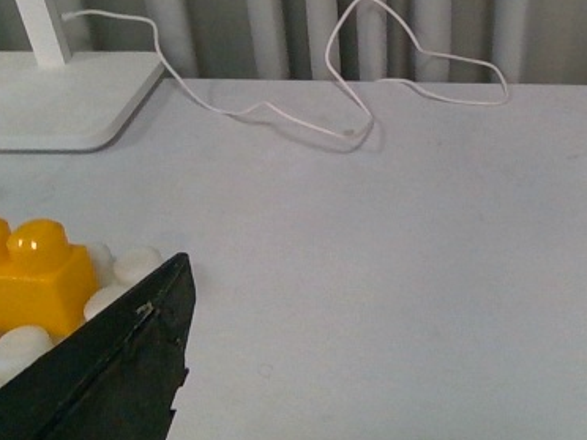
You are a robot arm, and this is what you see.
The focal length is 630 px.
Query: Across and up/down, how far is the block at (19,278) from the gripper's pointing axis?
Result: Left by 18.5 cm; down by 14.3 cm.
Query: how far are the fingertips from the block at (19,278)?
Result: 27.6 cm.
